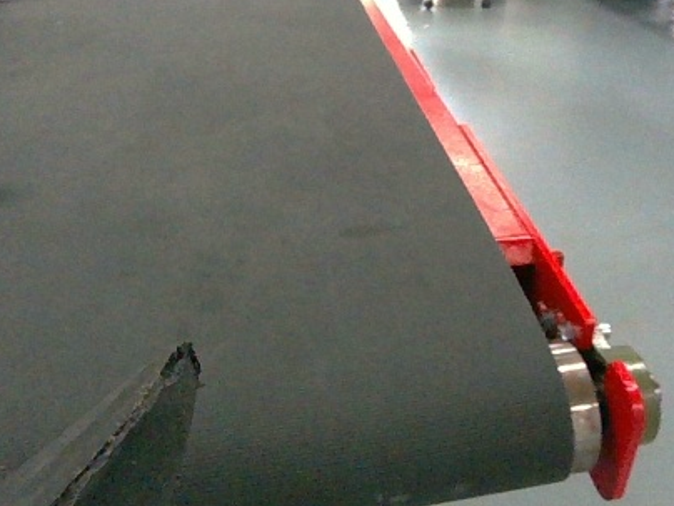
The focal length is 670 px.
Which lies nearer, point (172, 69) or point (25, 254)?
point (25, 254)

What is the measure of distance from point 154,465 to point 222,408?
12.52 inches

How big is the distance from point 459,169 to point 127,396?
56.8cm

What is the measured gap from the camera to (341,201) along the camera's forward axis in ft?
1.924

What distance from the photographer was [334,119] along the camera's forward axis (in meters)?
0.742

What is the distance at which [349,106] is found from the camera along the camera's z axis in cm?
77.0

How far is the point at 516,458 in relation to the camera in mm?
401

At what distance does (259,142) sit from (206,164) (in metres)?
0.067

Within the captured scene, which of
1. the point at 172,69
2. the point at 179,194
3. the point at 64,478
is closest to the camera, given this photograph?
the point at 64,478

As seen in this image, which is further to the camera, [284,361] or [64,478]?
[284,361]

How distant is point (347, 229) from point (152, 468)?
0.462 m

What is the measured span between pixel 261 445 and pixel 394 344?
0.104m

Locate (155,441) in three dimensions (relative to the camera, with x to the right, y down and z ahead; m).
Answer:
(-0.023, 0.024, 0.089)

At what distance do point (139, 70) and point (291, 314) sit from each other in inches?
21.96

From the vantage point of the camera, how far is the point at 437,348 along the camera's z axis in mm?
429

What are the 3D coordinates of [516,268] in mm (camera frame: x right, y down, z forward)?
(143, 12, 527)

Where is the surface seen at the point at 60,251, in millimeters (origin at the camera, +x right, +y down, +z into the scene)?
(-210, -2, 537)

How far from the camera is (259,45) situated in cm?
96.4

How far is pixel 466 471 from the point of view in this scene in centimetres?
40.0

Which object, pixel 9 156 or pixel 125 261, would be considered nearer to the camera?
pixel 125 261

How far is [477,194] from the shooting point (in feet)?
1.926

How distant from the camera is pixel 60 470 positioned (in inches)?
3.04

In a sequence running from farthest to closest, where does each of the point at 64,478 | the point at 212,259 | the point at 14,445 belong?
1. the point at 212,259
2. the point at 14,445
3. the point at 64,478
